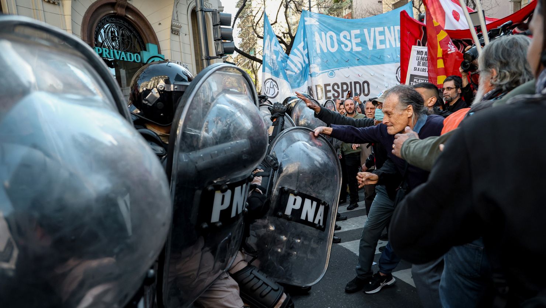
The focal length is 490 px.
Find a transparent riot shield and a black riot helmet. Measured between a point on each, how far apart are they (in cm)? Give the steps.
Transparent riot shield: at (299, 209), depth: about 273.0 cm
Black riot helmet: at (158, 91), depth: about 229.2 cm
Offset in the image plane: about 91.7 cm
Depth offset = 273.0 - 229.2 = 43.8 cm
Total distance = sqrt(offset in the image plane^2 + depth offset^2) = sqrt(91.7^2 + 43.8^2) = 101.6 cm
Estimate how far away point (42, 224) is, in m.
1.246
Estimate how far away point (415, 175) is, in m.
2.812
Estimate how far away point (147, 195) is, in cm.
134.6
